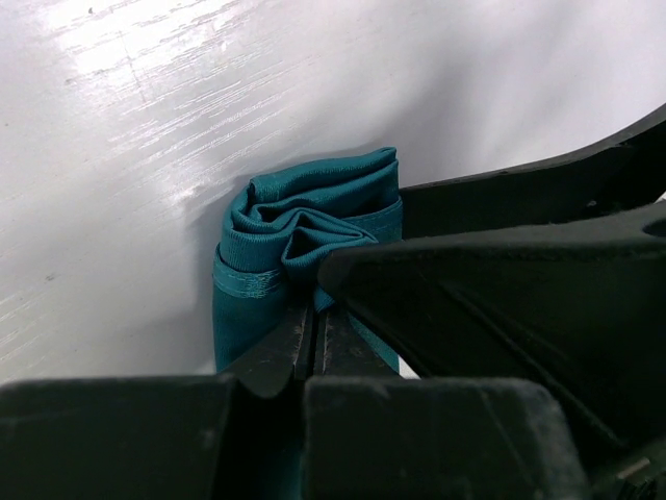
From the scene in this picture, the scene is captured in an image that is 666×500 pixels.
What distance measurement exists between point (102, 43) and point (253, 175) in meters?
0.051

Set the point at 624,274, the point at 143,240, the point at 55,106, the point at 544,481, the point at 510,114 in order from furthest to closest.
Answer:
the point at 510,114 > the point at 143,240 > the point at 55,106 > the point at 624,274 > the point at 544,481

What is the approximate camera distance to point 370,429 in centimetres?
3.1

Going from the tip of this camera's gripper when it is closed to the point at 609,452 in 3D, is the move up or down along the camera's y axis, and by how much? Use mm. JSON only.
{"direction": "down", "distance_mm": 23}

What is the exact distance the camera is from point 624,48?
257 mm

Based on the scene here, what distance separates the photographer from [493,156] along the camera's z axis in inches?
8.04

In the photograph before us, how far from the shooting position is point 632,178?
12.9 cm

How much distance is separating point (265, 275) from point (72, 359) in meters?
0.059

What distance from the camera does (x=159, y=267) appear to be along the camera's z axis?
12.0 centimetres

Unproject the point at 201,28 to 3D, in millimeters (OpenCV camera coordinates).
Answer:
(-36, -60, 107)

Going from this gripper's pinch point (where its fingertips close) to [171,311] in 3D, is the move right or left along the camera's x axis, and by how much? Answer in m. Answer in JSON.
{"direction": "left", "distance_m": 0.046}

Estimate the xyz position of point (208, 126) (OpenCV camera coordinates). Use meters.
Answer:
(-0.036, -0.037, 0.116)

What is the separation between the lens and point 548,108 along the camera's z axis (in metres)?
0.223

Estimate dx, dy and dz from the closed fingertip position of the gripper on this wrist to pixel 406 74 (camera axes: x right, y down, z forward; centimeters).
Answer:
(3.3, -8.5, 0.4)

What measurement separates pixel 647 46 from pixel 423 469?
0.358 meters

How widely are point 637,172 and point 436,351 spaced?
0.090m

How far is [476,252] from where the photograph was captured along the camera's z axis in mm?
88

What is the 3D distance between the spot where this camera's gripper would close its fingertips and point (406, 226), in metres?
0.045

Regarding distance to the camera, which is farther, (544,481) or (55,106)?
(55,106)

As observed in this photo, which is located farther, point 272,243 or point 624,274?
point 272,243

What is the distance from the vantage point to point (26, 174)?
9.4cm

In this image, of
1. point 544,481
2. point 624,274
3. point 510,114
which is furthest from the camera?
point 510,114

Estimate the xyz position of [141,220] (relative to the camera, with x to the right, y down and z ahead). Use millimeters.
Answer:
(-54, -10, 113)

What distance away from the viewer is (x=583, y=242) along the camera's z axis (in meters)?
0.076

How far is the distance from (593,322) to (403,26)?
4.71 inches

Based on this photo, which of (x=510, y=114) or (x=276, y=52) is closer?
(x=276, y=52)
